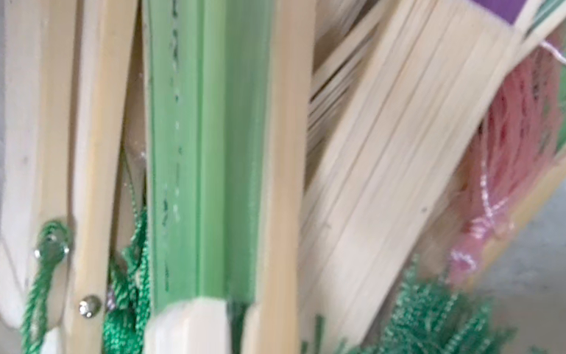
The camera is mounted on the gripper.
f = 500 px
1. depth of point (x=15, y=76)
4.5 inches.
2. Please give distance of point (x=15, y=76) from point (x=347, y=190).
3.2 inches.
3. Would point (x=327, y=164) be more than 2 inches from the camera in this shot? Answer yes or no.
Yes.
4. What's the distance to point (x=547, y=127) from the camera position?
5.2 inches.
